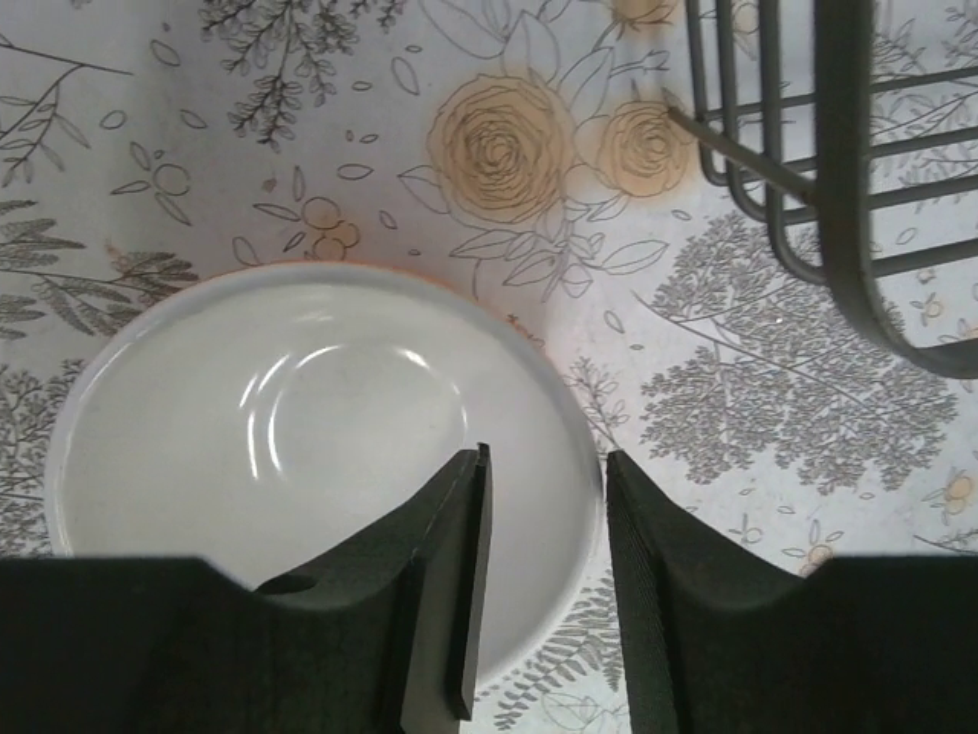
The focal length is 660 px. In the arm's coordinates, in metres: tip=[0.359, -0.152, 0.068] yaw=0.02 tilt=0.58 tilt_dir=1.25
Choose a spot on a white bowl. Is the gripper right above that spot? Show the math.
White bowl: pixel (278, 401)
Spot straight below the gripper: (523, 410)
Gap right in the picture ≈ -0.064 m
Gap up in the picture ≈ 0.001 m
Picture right, in the arm's axes = (cos(yaw), sin(yaw)) = (cos(0.02), sin(0.02)) = (1.000, 0.020)
Picture up, in the arm's axes = (-sin(yaw), cos(yaw)) = (-0.020, 1.000)
Move = gap right × picture right + gap up × picture up = -0.064 × (1.000, 0.020) + 0.001 × (-0.020, 1.000) = (-0.064, 0.000) m
Goal = tip + move = (0.359, -0.152) + (-0.064, 0.000) = (0.295, -0.152) m
Distance to move = √((-0.064)² + 0.000²) = 0.064 m
Lined up (within 0.02 m)? 0.064 ≥ 0.02, so no
